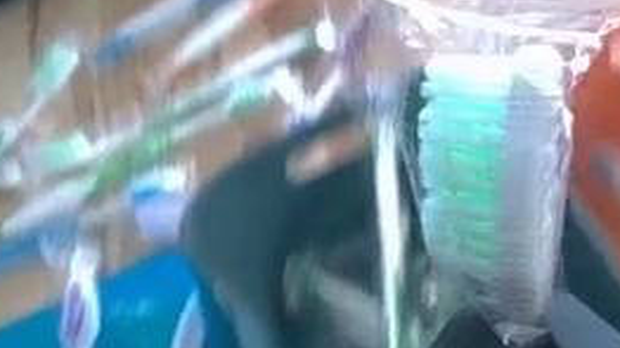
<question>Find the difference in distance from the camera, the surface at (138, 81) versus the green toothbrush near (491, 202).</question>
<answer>About 41.4 cm.</answer>
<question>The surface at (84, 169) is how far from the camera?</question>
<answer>About 47.4 cm.</answer>
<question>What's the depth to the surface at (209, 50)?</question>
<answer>About 49.5 cm.</answer>
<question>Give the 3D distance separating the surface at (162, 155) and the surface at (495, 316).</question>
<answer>About 38.3 cm.</answer>
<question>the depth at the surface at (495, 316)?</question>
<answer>About 9.1 cm.</answer>
